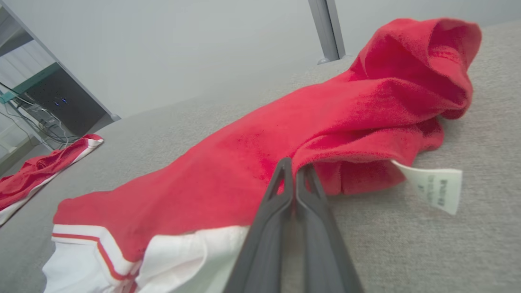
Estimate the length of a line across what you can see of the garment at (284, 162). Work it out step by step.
Physical size ~ 28.2 cm
Edges: (100, 263), (472, 60)
Apparent size = sqrt((472 - 100)**2 + (263 - 60)**2) = 424 px
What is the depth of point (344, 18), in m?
0.558
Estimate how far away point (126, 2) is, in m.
0.663
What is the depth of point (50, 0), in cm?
70.2
